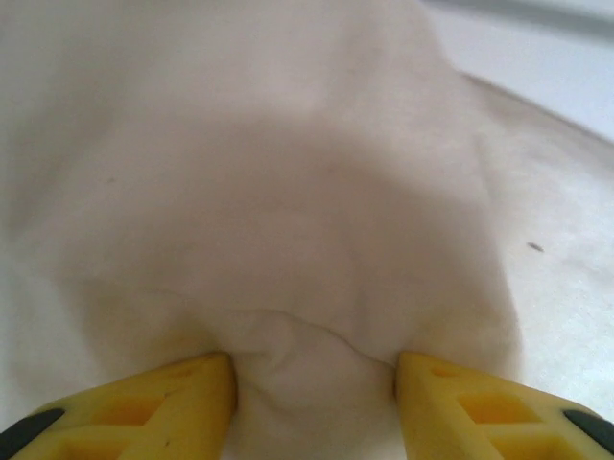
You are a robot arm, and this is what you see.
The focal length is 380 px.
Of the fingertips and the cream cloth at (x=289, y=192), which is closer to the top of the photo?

The cream cloth at (x=289, y=192) is nearer the top of the photo than the fingertips.

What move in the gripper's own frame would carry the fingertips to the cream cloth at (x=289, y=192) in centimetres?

The fingertips need to go 0.5 centimeters to the left, 4.0 centimeters up and 1.8 centimeters forward.

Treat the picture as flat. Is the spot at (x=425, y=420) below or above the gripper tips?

In the picture, the spot at (x=425, y=420) is below the gripper tips.

